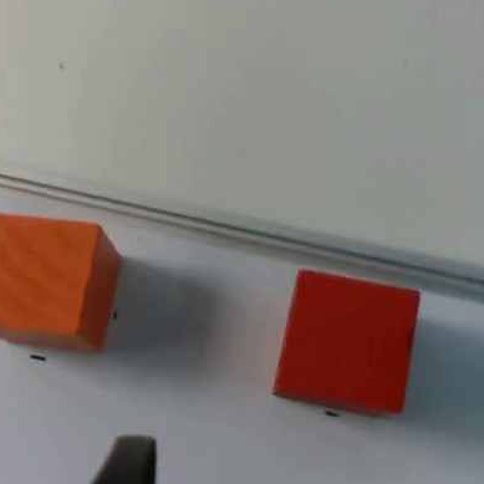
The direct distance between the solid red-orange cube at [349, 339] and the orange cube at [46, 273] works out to twelve centimetres.
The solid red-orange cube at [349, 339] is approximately five centimetres in width.
